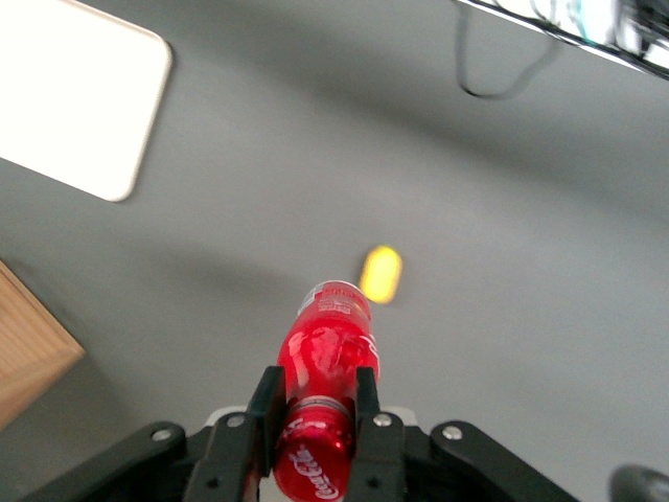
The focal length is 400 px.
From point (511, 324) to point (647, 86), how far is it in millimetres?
405

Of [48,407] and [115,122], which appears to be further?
[48,407]

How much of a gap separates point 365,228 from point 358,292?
392 mm

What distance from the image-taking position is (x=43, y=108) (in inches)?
24.44

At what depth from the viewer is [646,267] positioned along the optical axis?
2.040 ft

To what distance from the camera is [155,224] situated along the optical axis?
0.641 meters

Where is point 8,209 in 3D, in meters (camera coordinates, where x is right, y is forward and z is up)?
(-0.535, 0.646, 0.068)

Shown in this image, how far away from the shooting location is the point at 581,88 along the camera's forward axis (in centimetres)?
59.0

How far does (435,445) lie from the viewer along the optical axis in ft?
0.334

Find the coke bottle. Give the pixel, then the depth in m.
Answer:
(326,361), 0.156 m

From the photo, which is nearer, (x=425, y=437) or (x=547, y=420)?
(x=425, y=437)

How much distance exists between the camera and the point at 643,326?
63.5 centimetres

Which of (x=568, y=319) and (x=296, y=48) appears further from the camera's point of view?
(x=568, y=319)

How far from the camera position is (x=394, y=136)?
609 mm

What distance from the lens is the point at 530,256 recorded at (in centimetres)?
62.6

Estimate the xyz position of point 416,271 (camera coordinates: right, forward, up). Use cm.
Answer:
(12.2, 63.6, -3.1)

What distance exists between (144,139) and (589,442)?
34.37 inches

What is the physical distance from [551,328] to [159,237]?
0.645 metres
